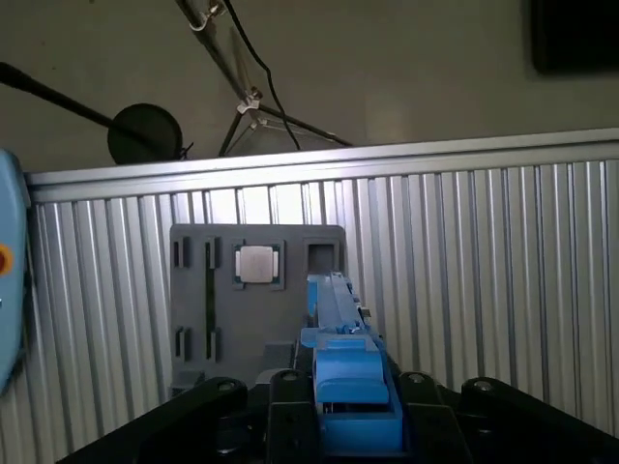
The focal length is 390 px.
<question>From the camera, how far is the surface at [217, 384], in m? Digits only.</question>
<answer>0.11</answer>
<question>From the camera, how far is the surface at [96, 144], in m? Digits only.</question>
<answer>1.30</answer>
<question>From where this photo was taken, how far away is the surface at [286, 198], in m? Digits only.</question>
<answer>0.46</answer>
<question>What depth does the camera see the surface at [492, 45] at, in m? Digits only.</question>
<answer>1.26</answer>
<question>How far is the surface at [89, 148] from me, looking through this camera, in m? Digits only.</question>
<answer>1.30</answer>
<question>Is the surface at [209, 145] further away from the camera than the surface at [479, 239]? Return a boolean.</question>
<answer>true</answer>
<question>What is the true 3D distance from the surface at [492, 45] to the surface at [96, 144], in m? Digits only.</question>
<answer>1.38</answer>
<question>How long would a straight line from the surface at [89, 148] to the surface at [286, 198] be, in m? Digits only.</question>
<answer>1.14</answer>
